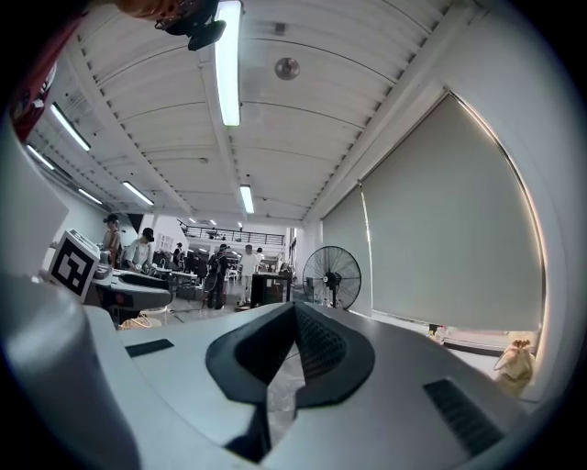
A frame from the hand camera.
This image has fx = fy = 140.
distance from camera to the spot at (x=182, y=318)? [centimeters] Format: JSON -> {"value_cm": 206.4}
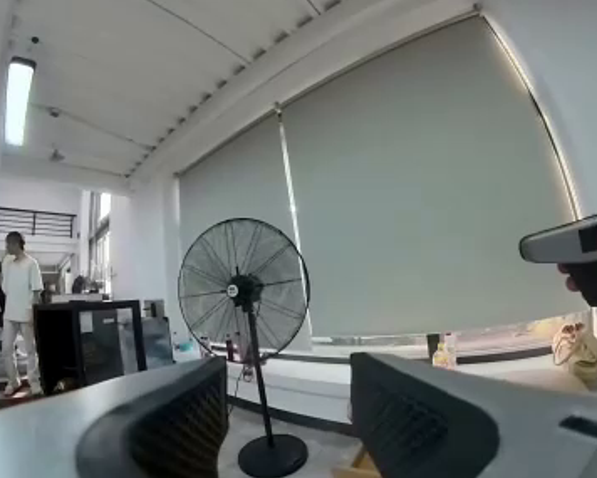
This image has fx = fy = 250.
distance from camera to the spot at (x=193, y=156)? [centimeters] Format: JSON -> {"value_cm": 273.9}
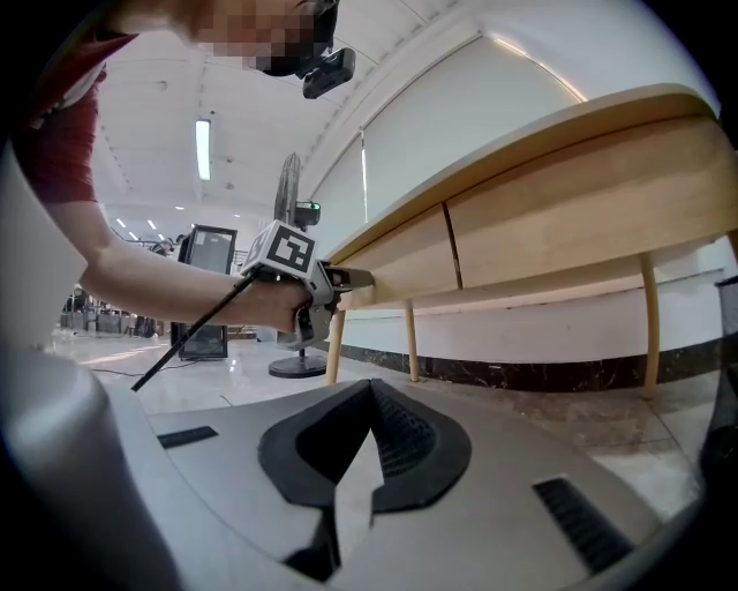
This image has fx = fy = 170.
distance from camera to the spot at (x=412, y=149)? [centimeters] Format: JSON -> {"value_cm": 111.1}
